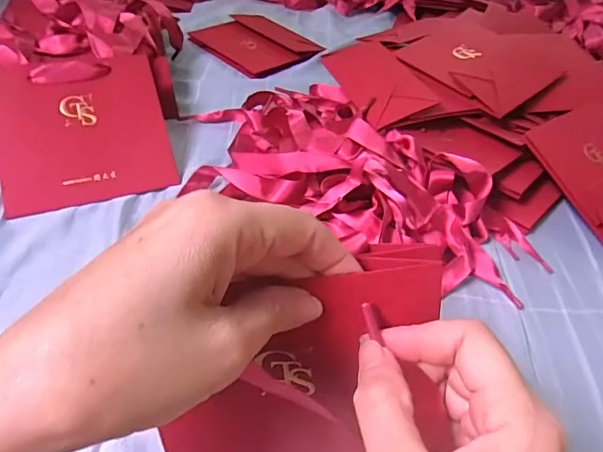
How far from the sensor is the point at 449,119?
451mm

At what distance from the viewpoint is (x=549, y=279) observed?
385mm

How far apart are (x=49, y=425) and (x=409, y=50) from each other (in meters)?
0.482

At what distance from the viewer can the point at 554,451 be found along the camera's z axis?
148 mm

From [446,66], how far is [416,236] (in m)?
0.201

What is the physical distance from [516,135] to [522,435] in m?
0.348

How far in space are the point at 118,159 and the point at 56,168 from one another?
1.97 inches

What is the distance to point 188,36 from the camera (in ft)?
2.048

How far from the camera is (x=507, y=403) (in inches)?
6.19

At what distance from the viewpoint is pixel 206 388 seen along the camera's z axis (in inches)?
5.41

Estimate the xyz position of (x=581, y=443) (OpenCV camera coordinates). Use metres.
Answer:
(0.177, 0.138, 0.295)

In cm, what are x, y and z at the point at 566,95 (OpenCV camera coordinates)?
(28.1, -13.9, 48.3)

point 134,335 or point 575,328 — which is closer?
point 134,335

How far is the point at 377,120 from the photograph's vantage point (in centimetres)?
43.2

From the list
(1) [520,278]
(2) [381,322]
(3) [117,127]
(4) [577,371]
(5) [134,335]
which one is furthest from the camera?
(3) [117,127]

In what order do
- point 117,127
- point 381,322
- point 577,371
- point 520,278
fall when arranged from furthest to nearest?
1. point 117,127
2. point 520,278
3. point 577,371
4. point 381,322

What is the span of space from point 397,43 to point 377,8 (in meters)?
0.266

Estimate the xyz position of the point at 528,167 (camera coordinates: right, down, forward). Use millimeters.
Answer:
(217, -56, 440)

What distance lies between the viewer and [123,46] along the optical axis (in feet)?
1.539

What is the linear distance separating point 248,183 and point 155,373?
0.290 metres

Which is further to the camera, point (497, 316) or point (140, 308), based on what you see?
point (497, 316)

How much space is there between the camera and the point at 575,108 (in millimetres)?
475

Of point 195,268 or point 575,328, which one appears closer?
point 195,268
